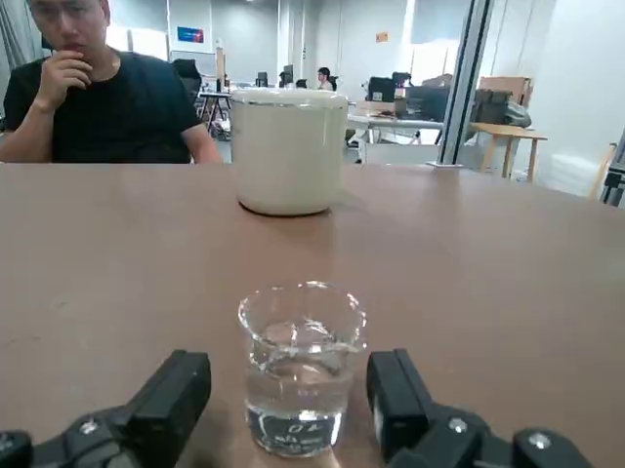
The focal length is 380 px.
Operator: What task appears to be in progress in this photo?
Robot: The gripper appears to be positioned to grasp a small clear beaker containing liquid.
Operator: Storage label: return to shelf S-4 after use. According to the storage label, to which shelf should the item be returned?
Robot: Shelf S-4
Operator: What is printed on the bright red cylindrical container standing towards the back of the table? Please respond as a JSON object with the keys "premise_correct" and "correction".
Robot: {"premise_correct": false, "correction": "The cylindrical container towards the back of the table is off-white, not bright red, and no print is visible on it."}
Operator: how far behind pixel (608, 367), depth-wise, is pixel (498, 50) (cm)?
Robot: 400.8
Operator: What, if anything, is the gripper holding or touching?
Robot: The gripper does not appear to be holding anything, as its jaws are open on either side of a clear glass vessel.
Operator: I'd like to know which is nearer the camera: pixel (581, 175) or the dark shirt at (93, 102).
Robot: dark shirt at (93, 102)
